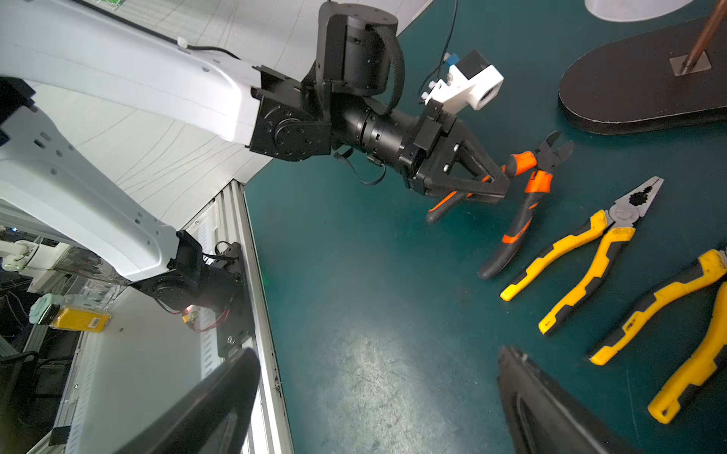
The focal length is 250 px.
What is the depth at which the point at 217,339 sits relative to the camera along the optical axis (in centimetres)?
42.2

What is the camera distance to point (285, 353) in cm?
36.1

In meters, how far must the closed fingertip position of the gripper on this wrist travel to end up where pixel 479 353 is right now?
0.209

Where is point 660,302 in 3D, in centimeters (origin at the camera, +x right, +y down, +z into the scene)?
(23.9, 6.2, 20.9)

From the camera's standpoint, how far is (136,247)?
301 mm

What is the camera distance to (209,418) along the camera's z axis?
7.4cm

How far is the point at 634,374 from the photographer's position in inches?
8.02

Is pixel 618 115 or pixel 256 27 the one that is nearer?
pixel 618 115

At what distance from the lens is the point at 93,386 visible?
542mm

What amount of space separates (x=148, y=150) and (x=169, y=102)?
47.7cm

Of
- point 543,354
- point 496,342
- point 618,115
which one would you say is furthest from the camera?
point 618,115

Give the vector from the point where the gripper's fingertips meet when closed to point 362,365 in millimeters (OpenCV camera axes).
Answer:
(-10, 110, 209)

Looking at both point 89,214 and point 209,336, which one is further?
point 209,336

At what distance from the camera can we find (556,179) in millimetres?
300

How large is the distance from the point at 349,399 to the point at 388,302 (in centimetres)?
11.1

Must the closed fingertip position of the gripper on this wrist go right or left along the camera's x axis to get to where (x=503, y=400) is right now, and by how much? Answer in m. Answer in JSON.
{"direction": "right", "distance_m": 0.049}

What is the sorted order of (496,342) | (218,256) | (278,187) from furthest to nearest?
1. (278,187)
2. (218,256)
3. (496,342)

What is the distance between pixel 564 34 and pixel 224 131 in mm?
495

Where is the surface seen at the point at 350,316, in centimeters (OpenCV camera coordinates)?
(-2.7, 11.8, 34.1)

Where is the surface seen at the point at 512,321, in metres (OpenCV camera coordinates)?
(0.142, 0.094, 0.257)

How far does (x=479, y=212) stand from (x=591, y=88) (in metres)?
0.194

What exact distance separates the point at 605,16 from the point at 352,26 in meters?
0.412

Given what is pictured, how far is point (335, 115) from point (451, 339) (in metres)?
0.246

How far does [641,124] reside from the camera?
26.9 centimetres

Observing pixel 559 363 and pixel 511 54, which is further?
pixel 511 54

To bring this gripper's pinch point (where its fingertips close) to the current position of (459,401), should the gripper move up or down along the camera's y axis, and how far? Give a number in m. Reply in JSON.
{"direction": "down", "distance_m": 0.112}

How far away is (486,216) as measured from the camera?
1.041 ft
